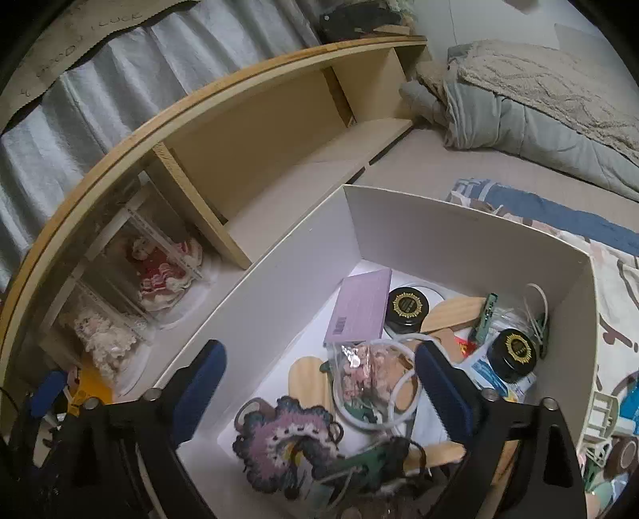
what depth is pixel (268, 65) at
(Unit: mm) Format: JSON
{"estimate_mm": 282}

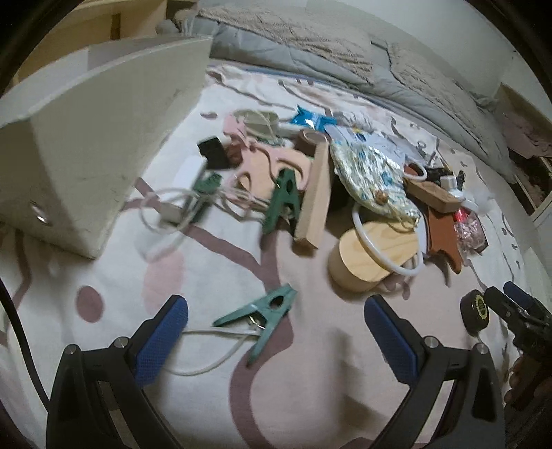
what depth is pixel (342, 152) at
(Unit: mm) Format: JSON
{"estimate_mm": 158}

